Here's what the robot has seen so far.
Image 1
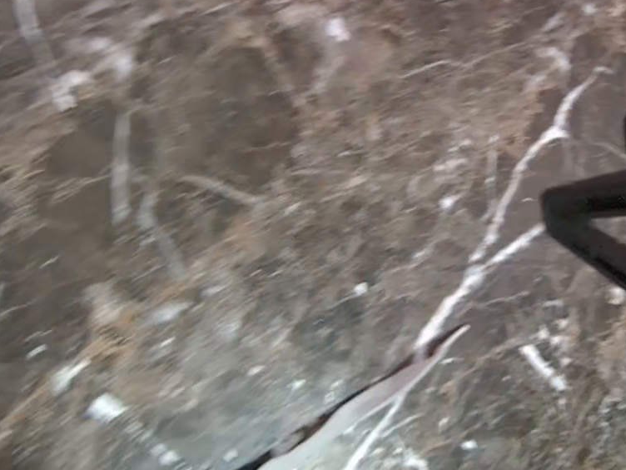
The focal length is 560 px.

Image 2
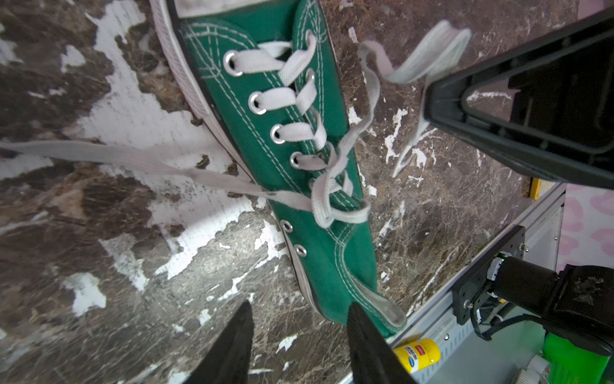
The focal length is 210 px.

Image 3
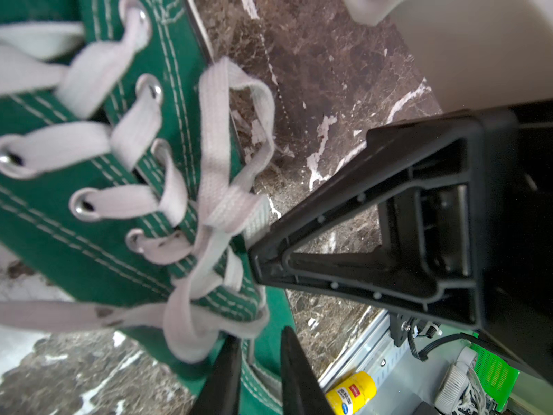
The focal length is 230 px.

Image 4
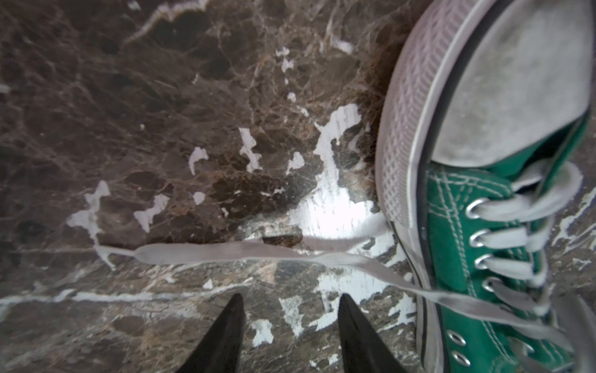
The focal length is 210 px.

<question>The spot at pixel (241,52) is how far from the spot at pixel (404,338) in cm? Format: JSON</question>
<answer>{"result_cm": 22}</answer>
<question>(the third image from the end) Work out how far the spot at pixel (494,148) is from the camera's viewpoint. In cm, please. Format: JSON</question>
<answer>{"result_cm": 10}</answer>
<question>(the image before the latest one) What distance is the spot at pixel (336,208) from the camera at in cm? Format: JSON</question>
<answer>{"result_cm": 9}</answer>
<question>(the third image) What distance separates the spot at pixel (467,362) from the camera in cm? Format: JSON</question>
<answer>{"result_cm": 63}</answer>
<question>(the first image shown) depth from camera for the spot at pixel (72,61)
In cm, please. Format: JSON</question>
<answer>{"result_cm": 22}</answer>
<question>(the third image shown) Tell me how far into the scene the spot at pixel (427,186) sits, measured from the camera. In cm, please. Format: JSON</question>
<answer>{"result_cm": 7}</answer>
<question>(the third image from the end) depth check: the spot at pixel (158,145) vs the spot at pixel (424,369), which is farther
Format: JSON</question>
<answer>{"result": "spot at pixel (424,369)"}</answer>
